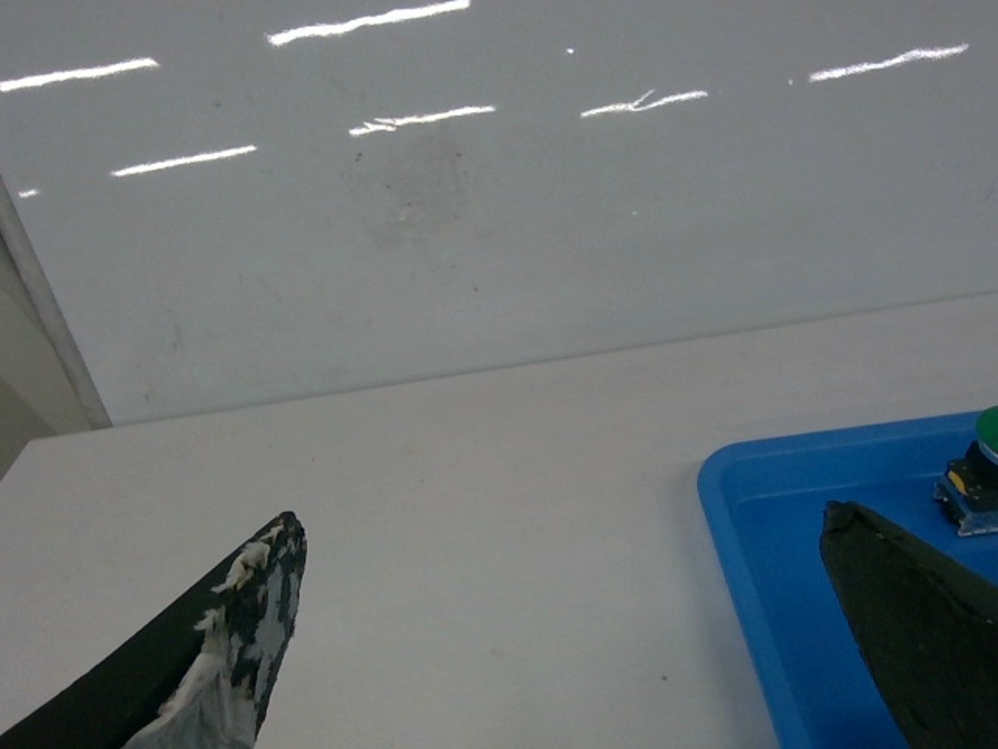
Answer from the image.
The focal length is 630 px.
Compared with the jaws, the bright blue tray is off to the right.
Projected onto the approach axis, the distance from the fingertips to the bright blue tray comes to 24 centimeters.
